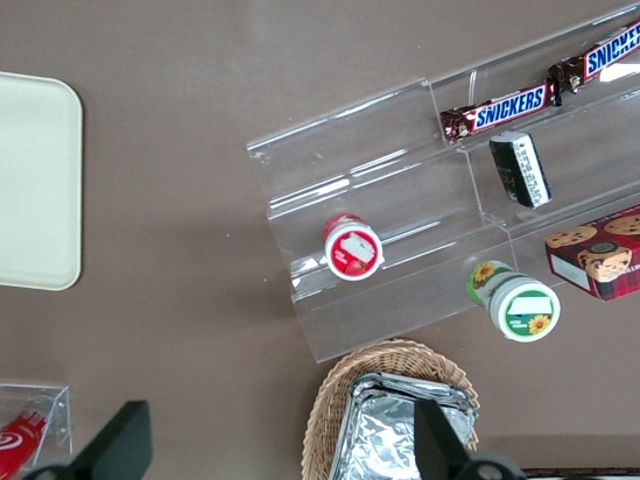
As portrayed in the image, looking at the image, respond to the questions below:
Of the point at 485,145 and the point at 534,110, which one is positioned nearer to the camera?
the point at 534,110

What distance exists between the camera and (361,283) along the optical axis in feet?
1.843

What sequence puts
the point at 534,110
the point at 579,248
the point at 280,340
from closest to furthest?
the point at 579,248, the point at 534,110, the point at 280,340

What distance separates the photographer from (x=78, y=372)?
63.3 cm

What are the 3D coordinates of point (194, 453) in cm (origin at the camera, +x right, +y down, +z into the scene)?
(-18.1, 30.9, 66.4)

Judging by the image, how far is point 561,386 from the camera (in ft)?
2.160

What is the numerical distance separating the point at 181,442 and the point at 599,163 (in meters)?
0.672

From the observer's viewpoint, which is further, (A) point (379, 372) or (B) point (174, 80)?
(A) point (379, 372)

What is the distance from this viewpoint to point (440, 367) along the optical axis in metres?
0.613

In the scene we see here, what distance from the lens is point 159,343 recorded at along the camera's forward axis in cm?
62.4

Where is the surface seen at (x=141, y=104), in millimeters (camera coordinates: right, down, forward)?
(-212, -161, 552)

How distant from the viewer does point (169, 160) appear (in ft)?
1.866

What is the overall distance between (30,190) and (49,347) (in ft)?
0.699

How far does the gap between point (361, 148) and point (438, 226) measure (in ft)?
0.462

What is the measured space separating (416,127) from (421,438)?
0.484m

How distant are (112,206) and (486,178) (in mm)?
471

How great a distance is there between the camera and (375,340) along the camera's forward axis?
50.2 cm

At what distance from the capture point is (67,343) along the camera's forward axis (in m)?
0.622

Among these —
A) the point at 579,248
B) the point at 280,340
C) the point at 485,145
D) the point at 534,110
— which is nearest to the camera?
the point at 579,248

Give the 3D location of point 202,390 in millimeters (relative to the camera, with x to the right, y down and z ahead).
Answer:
(-164, 211, 641)

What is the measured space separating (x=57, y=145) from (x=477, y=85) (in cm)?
51.1

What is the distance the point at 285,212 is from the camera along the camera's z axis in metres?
0.580
